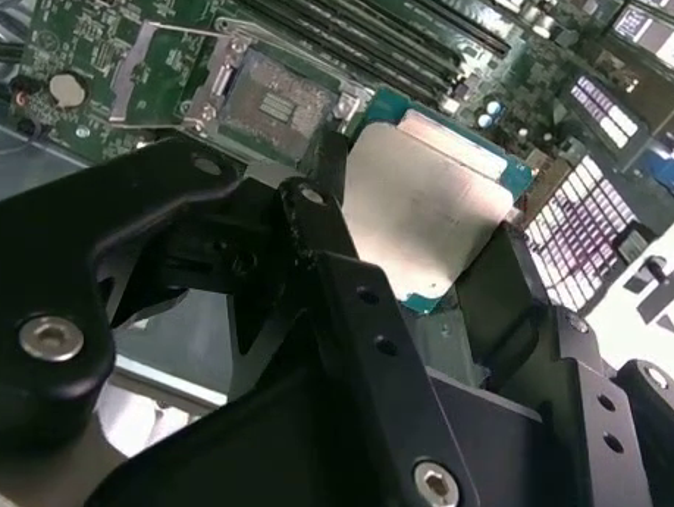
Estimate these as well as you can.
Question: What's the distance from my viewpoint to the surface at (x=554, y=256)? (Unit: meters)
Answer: roughly 0.307 m

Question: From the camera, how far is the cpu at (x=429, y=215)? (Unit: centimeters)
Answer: roughly 14.4 cm

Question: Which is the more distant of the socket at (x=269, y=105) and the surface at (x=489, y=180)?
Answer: the socket at (x=269, y=105)

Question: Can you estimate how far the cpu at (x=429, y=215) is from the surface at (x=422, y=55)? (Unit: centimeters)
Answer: roughly 21.6 cm

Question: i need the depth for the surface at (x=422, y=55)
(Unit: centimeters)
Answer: roughly 33.1 cm

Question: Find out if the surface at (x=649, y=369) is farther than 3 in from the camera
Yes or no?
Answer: yes

